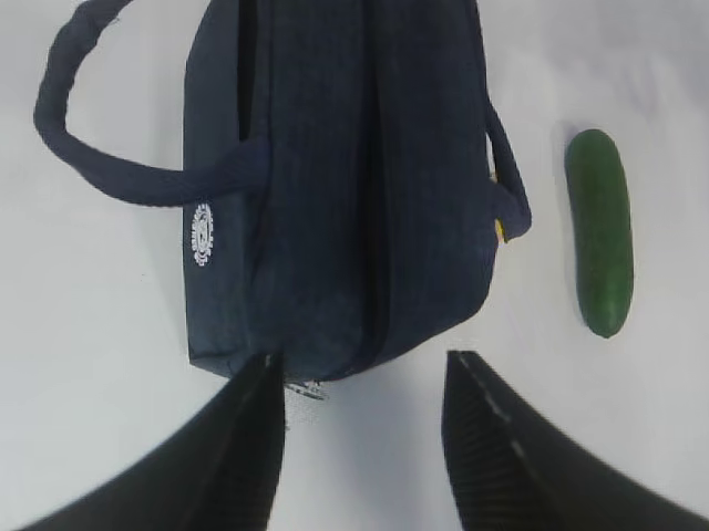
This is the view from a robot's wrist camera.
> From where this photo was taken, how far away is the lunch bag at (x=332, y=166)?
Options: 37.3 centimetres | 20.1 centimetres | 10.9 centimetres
20.1 centimetres
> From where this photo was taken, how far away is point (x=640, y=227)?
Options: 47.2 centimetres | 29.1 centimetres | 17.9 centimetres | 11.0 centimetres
47.2 centimetres
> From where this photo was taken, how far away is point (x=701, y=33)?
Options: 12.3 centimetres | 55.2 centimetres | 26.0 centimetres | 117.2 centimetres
55.2 centimetres
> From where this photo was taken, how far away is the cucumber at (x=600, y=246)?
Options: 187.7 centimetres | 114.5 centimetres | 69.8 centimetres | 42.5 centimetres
42.5 centimetres
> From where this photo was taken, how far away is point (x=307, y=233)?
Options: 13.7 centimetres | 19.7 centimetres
19.7 centimetres
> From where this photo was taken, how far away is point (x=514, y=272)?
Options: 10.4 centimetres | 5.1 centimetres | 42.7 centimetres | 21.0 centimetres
42.7 centimetres
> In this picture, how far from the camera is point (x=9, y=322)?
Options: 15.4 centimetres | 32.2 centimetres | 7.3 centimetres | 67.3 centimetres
32.2 centimetres
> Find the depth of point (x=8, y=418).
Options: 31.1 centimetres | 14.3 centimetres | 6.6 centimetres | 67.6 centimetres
31.1 centimetres
